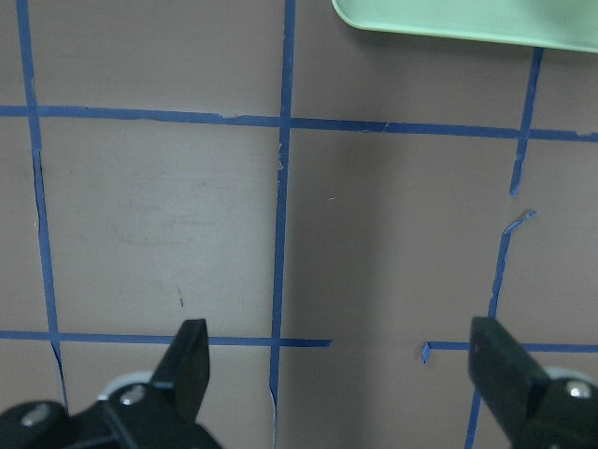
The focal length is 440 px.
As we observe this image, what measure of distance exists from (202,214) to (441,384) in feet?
1.09

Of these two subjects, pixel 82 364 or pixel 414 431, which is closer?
pixel 82 364

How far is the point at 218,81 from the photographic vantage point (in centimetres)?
41.1

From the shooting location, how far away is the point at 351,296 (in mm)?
473

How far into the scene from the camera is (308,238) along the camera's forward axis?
45.4 centimetres

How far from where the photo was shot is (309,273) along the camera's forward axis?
0.46 meters

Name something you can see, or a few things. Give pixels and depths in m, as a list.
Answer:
- tray (467,23): 0.406 m

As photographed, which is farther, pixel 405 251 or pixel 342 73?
pixel 405 251

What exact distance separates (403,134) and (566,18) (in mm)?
184

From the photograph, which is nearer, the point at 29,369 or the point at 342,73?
the point at 342,73

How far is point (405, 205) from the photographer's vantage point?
45.0 cm

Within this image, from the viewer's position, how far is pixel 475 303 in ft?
1.58

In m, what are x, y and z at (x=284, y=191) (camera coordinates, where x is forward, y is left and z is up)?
(0.441, 0.022, 0.032)

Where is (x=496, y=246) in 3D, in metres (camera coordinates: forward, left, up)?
(0.466, -0.203, -0.025)

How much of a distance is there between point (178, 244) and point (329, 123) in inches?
7.71

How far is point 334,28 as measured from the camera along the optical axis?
15.88 inches

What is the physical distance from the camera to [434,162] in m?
0.44

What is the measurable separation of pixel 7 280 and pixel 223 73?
30.9cm
